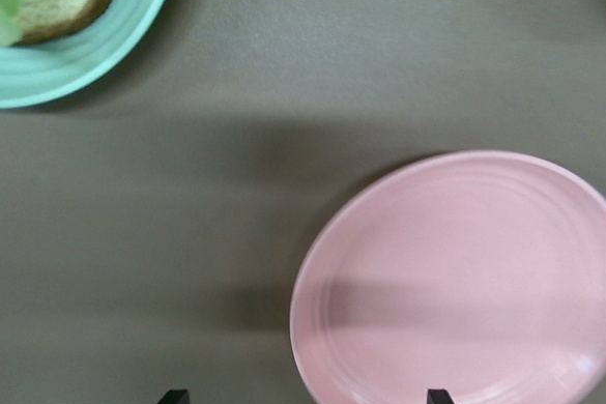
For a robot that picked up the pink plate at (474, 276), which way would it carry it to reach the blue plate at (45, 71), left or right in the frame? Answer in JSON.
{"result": "left"}
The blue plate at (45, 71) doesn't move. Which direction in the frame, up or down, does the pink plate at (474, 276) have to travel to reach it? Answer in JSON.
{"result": "up"}
